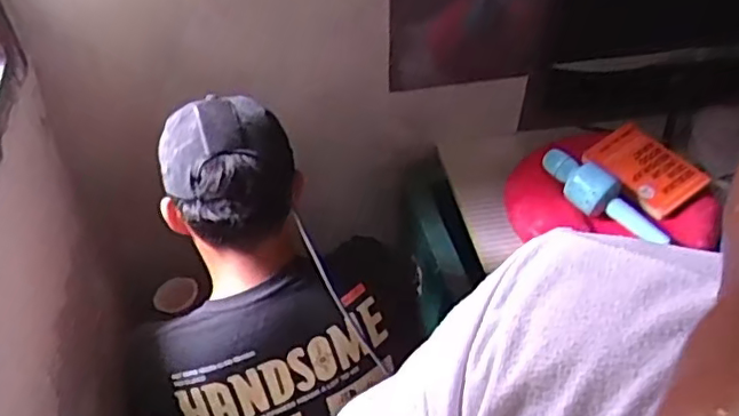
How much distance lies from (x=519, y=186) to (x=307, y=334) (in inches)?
21.36

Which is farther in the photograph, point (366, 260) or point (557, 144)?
point (557, 144)

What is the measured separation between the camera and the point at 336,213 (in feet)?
5.348

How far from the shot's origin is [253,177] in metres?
0.884

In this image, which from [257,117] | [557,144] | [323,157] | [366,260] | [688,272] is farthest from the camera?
[323,157]

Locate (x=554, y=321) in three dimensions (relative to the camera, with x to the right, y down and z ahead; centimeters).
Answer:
(7.4, 4.5, 27.1)

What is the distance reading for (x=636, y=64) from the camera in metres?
1.347

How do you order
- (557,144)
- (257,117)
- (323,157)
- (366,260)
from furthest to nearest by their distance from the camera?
(323,157) → (557,144) → (366,260) → (257,117)

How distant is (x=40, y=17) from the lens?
1.208 meters

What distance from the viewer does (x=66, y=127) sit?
1.439 meters

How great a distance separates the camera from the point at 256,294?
3.068 ft

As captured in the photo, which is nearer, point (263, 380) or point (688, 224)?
point (263, 380)

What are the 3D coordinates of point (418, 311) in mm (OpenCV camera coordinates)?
(92, 197, 1292)

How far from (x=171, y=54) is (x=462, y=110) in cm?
59.1

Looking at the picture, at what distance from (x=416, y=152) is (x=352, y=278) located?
1.298ft

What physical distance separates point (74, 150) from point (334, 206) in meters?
0.589

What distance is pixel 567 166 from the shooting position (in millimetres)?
1219

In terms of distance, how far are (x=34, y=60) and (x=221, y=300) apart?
0.686 metres

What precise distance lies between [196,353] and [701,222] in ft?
2.834

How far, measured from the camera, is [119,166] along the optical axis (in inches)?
61.10

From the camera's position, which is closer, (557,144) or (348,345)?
(348,345)

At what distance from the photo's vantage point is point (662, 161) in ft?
4.027

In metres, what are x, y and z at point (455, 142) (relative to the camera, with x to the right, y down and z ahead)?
(0.184, -0.140, 1.450)
